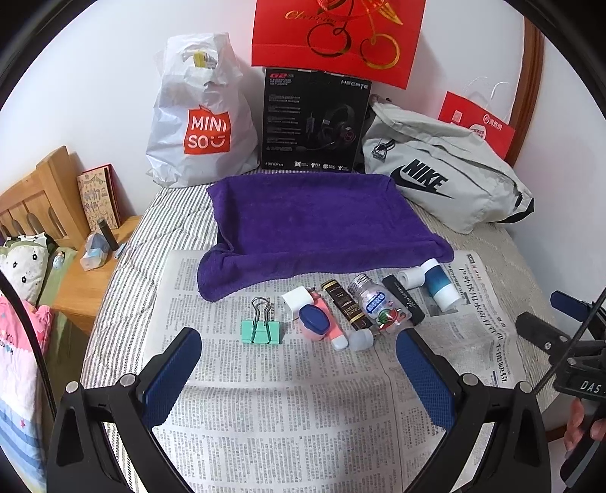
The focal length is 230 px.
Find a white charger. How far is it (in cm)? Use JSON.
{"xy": [296, 303], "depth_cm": 25.4}
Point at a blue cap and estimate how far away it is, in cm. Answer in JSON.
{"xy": [316, 322], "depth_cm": 23.2}
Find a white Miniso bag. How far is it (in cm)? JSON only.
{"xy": [200, 113], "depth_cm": 31.2}
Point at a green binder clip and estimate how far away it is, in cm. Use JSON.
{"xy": [261, 331], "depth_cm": 24.0}
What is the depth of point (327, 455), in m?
0.162
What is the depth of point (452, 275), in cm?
33.2
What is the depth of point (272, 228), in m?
0.358
